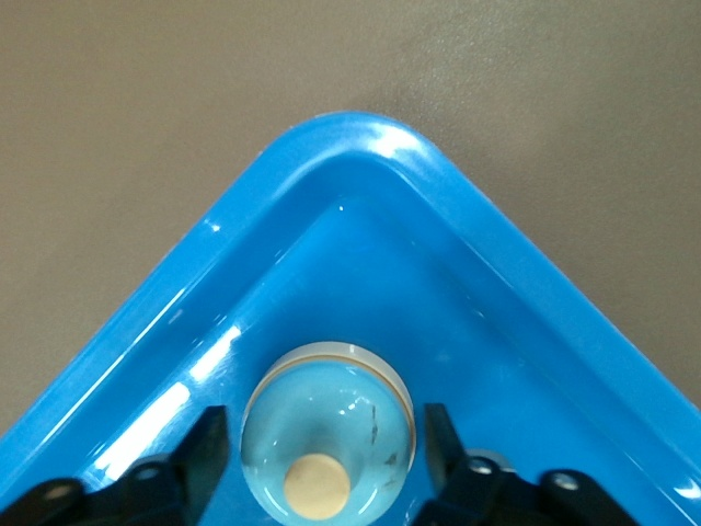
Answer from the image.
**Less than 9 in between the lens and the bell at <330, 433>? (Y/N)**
Y.

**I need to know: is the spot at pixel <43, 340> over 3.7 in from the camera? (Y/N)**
Y.

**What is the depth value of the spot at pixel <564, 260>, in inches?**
6.4

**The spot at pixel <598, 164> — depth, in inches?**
6.2

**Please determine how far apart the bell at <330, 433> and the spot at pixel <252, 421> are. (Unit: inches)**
1.1

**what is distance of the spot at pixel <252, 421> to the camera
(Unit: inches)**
5.6

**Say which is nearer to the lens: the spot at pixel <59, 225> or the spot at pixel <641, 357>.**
spot at pixel <641, 357>

